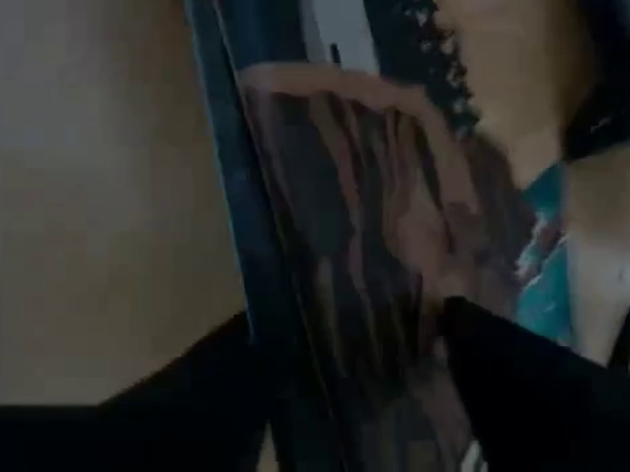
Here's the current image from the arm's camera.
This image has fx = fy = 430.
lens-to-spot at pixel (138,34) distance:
11 centimetres.
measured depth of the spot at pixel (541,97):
18 centimetres.
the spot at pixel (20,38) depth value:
10 centimetres.
